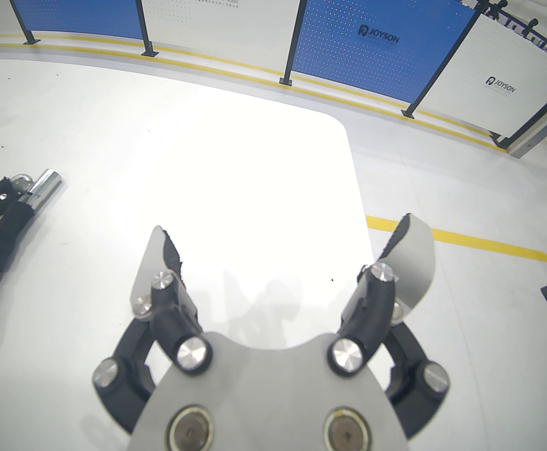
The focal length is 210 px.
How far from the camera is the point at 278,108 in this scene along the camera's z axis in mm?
398

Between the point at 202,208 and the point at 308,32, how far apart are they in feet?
7.992

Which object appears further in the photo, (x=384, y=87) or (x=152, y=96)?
(x=384, y=87)

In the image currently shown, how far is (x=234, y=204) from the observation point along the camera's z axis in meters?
0.260

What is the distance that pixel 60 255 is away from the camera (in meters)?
0.191

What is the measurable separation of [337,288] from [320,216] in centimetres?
9.4

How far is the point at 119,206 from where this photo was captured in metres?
0.230

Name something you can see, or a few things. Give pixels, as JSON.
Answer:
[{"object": "cylinder", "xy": [44, 183]}]

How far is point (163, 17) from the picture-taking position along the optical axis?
1821 millimetres

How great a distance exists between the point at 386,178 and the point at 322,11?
63.86 inches

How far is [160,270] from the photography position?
9.0 centimetres

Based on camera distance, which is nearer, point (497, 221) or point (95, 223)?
point (95, 223)

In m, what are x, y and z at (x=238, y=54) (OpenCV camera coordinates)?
(-0.363, -1.713, 2.078)

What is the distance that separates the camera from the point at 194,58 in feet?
6.879

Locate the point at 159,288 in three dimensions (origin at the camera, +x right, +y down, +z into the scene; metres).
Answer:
(-0.046, 0.028, 0.081)

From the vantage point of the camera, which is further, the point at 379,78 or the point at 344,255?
the point at 379,78

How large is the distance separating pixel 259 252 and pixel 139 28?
2.843 metres

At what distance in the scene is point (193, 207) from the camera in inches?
9.72
